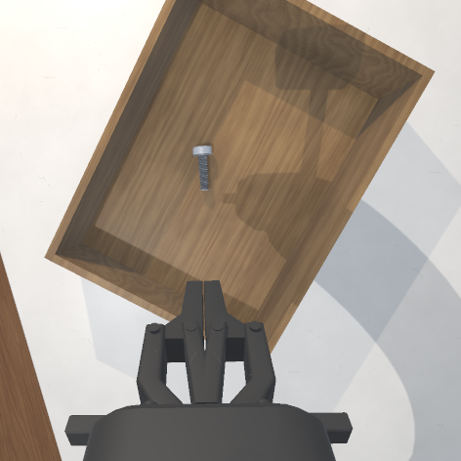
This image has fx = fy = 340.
How far forward is the bolt, measured from the fingertips along where the gripper points? Answer in cm.
approx. 20.1 cm
By how much should the gripper move forward to bring its tips level with the bin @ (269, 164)? Answer in cm.
approx. 21.3 cm
What is the remaining forward travel for the fingers to reach pixel (194, 170)? Answer in cm.
approx. 21.1 cm
Should the TCP slide left or right to align with the bin?
right
